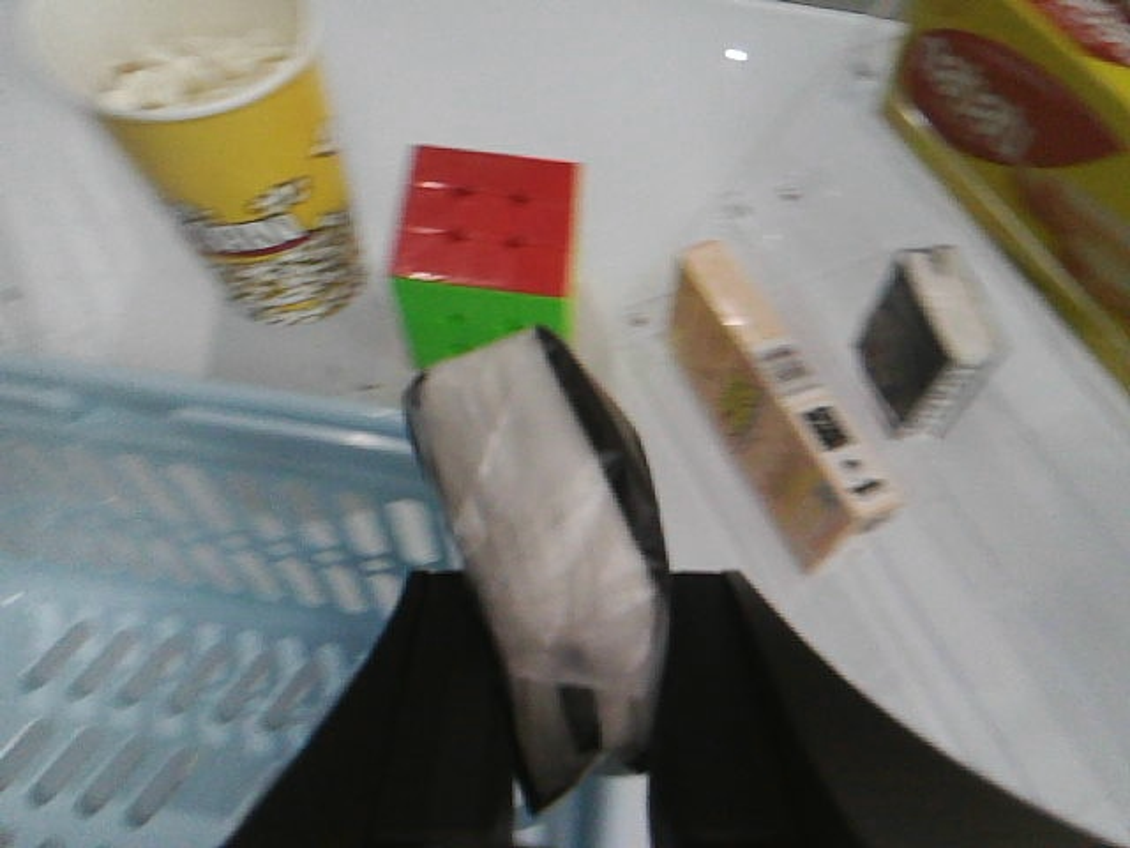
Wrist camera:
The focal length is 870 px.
**quick check: the colour cube or the small pack closer to cam?
A. the small pack B. the colour cube**
B. the colour cube

**Which of these two is further from the camera: the tan box, the tissue?
A. the tan box B. the tissue**
A. the tan box

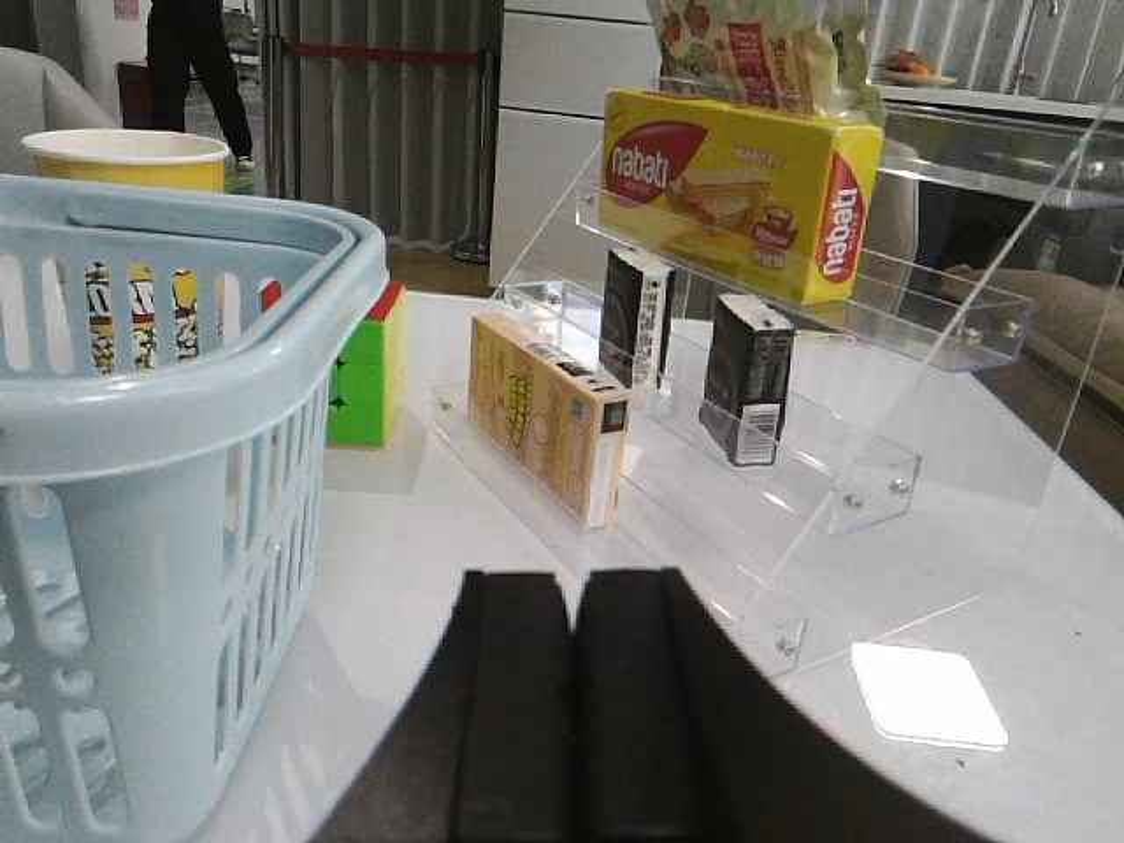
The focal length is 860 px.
**quick check: the yellow Nabati box located at (x=738, y=185) or the tissue closer to cam?
A. the yellow Nabati box B. the tissue**
B. the tissue

